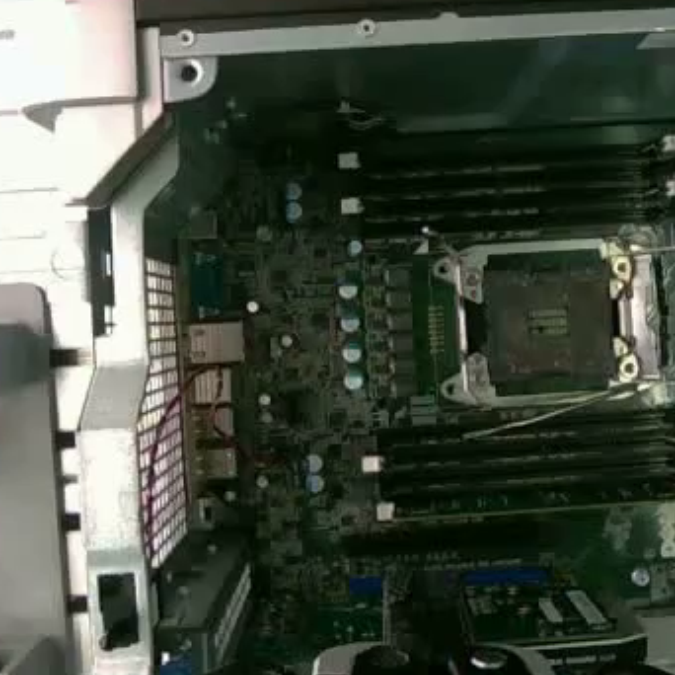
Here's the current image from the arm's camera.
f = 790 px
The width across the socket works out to 6 cm.
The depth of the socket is 36 cm.
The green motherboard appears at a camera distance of 36 cm.
